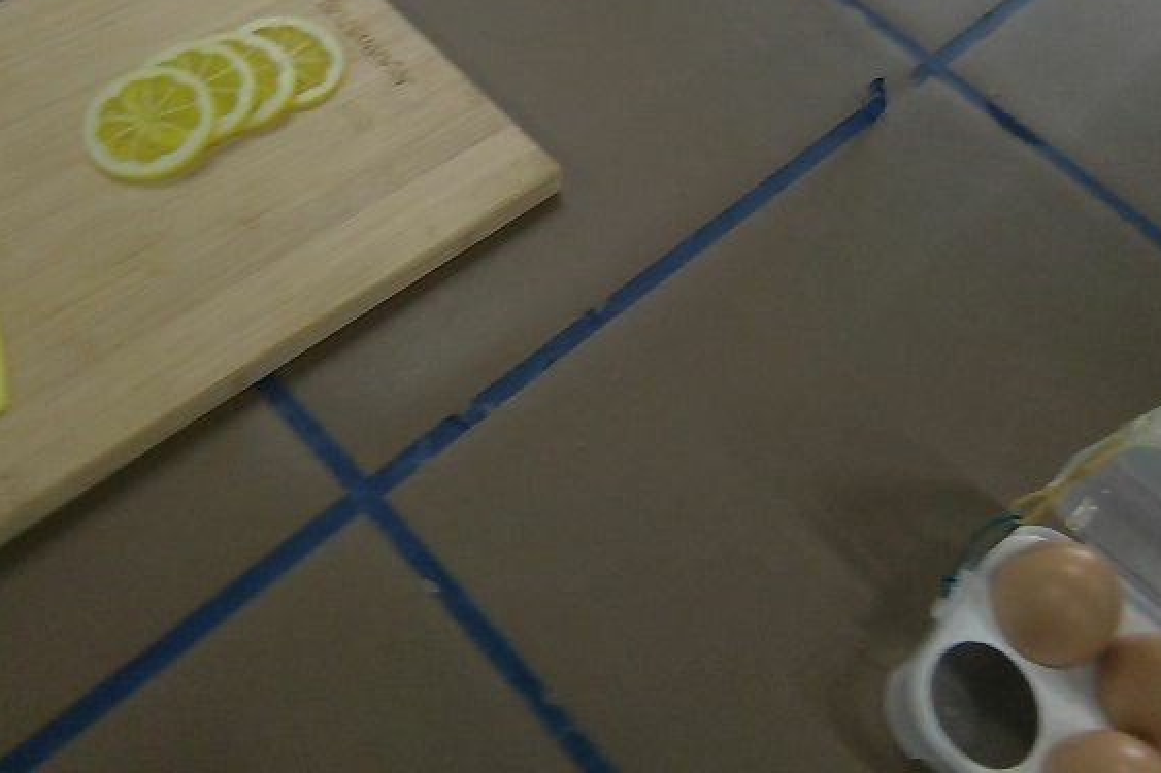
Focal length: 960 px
Q: How wide do my fingers need to spread to hold the egg seen at column 1056, row 592?
A: About 47 millimeters.
Q: How much distance separates the camera from the egg seen at column 1056, row 592?
A: About 352 millimeters.
